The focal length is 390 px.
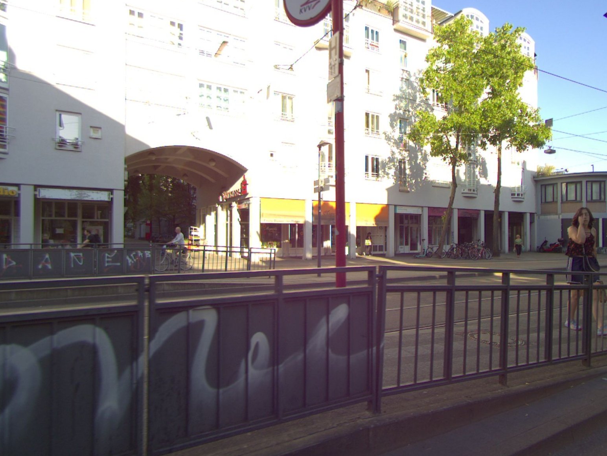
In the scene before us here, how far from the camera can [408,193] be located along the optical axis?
1076 inches

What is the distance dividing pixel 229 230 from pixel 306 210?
16.2 feet

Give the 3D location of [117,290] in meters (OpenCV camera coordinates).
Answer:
(-4.33, 1.41, 9.14)

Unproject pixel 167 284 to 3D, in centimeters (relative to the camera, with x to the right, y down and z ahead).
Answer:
(-335, 134, 968)

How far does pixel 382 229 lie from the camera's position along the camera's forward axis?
30025 millimetres

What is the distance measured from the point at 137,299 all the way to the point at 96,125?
38.8 feet

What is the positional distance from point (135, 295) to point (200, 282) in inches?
62.2

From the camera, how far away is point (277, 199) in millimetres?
22166

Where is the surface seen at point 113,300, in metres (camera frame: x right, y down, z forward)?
(-4.30, 1.58, 8.89)

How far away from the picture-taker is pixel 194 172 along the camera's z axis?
1207 inches

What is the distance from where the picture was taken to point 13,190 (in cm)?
1632

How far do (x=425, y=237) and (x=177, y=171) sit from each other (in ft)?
63.3

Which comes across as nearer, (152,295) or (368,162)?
(152,295)

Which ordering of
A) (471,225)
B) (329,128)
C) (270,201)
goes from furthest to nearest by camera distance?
(471,225), (270,201), (329,128)

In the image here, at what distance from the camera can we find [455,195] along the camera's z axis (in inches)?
1177

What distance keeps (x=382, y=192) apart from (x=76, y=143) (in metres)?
17.7

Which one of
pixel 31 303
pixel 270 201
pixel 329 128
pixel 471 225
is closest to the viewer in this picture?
pixel 329 128

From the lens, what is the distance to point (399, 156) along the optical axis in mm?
26907

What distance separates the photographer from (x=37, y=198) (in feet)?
62.8

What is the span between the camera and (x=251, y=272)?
15.4 metres

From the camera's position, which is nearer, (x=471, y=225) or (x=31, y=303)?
(x=31, y=303)

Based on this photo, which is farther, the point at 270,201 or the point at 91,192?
the point at 270,201

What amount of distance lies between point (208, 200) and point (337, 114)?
86.7 ft
